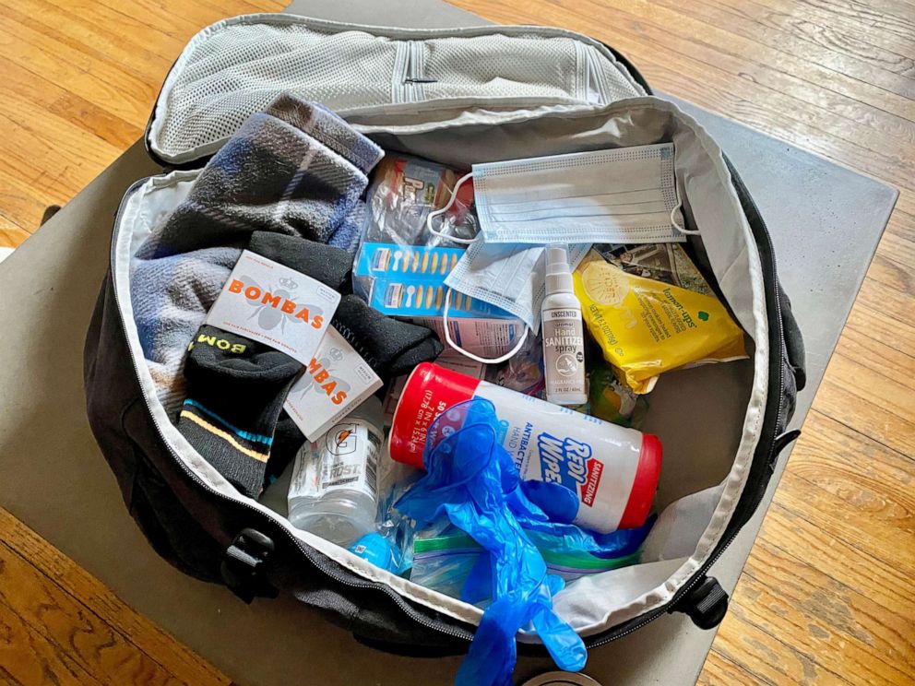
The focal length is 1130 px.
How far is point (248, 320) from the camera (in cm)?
89.0
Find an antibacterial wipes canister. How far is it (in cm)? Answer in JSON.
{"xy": [541, 445], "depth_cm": 85.9}
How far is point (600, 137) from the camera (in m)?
0.961
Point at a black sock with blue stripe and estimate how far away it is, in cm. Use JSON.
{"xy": [235, 404], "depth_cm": 86.7}
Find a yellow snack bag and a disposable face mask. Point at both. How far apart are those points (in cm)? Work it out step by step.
Yellow snack bag: at (653, 315), depth ≈ 90.2 cm
Disposable face mask: at (578, 198), depth ≈ 96.8 cm
Difference across the image ≈ 11.5 cm
Depth difference = 96.8 - 90.2 = 6.6 cm
Total distance = √(difference across the image² + depth difference²) = √(11.5² + 6.6²) = 13.3 cm
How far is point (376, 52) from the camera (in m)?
1.034
